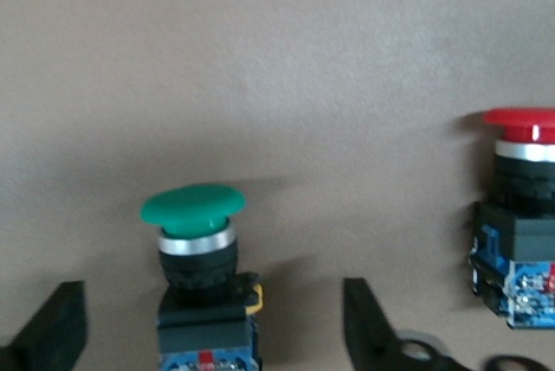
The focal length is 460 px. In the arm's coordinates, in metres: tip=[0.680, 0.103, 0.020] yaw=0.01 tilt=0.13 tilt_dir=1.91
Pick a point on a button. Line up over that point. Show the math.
Button: pixel (197, 294)
Spot straight below the gripper: (214, 289)
Error right in the picture ~ -0.006 m
Error up in the picture ~ -0.002 m
Picture right, in the arm's axes = (cos(yaw), sin(yaw)) = (cos(0.01), sin(0.01)) = (1.000, 0.010)
Picture up, in the arm's axes = (-sin(yaw), cos(yaw)) = (-0.010, 1.000)
Move = error right * picture right + error up * picture up = -0.006 * (1.000, 0.010) + (-0.002) * (-0.010, 1.000) = (-0.006, -0.002) m
New position = tip + move = (0.680, 0.103) + (-0.006, -0.002) = (0.674, 0.101) m
Length of the move = sqrt((-0.006)**2 + (-0.002)**2) = 0.006 m
Already lined up (within 0.02 m)? 0.006 < 0.02, so yes
